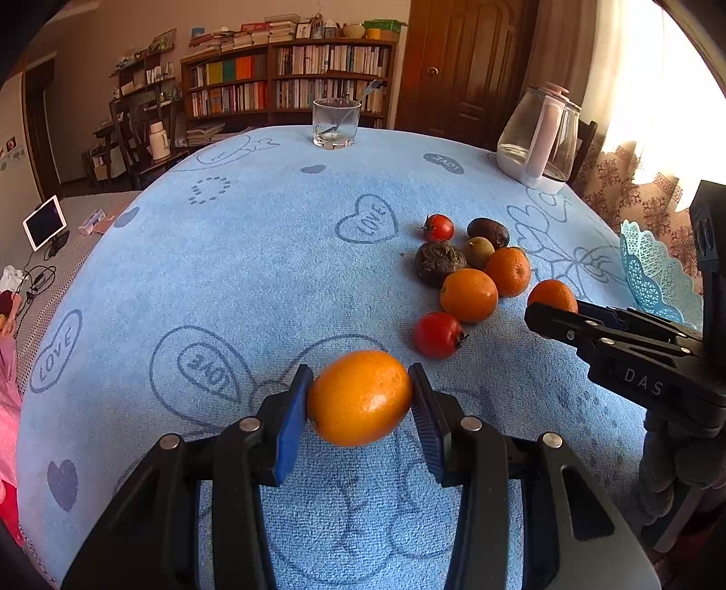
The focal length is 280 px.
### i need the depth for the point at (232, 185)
0.278 m.

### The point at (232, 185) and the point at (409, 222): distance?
0.204 m.

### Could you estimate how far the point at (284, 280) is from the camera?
0.195 m.

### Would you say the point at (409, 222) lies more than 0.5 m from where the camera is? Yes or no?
No.

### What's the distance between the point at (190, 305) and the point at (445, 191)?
0.301 m.

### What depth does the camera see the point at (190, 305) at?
0.170 m.

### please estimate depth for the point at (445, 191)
0.316 m.

